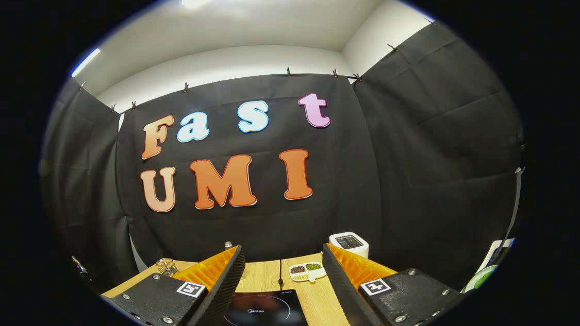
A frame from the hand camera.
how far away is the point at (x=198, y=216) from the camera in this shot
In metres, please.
0.744 metres

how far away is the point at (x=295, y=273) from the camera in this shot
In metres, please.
0.519 metres

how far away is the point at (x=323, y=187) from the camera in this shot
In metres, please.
0.866 metres

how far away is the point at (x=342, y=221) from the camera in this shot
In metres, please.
0.833 metres

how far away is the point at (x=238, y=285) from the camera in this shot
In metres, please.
0.445 metres

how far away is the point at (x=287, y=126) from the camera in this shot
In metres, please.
0.923 metres

